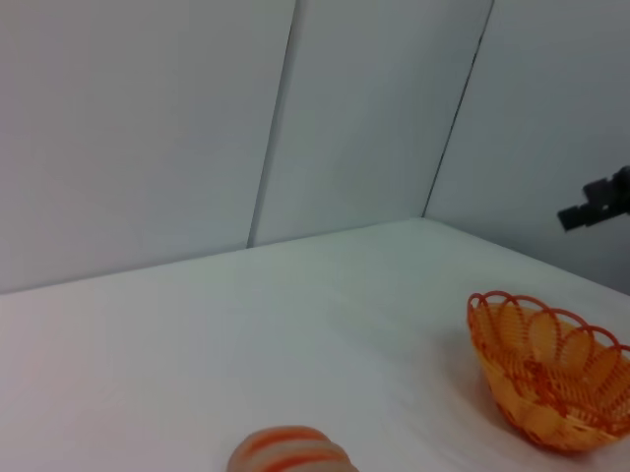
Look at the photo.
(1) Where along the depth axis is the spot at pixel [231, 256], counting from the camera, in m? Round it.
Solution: 0.59 metres.
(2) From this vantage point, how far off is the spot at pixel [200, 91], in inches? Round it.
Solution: 19 inches.
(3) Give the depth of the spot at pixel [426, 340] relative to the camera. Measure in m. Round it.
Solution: 0.51 metres.
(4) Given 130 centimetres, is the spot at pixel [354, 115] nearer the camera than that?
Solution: Yes.
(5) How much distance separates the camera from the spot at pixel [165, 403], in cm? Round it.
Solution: 35 centimetres.
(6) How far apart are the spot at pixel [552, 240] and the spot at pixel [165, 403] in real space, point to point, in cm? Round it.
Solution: 67 centimetres.
